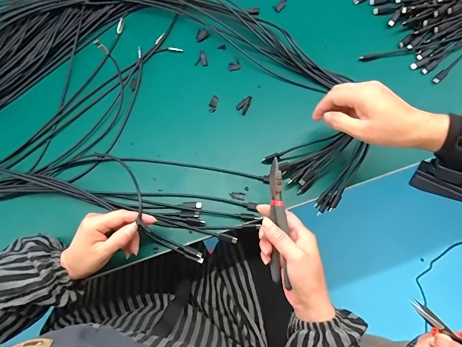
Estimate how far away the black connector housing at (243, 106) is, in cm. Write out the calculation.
Edges: (251, 96), (238, 110)
True span ≈ 3.1 cm
Span in the image = √((251 - 238)² + (110 - 96)²) = 19 px
Focal length ≈ 330 px
Depth = focal length × true span / span in the image = 330 × 3.1 / 19 = 53.8 cm
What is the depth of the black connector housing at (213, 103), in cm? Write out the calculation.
Edges: (215, 95), (210, 112)
True span ≈ 3.0 cm
Span in the image = √((215 - 210)² + (112 - 95)²) = 18 px
Depth = focal length × true span / span in the image = 330 × 3.0 / 18 = 55.0 cm
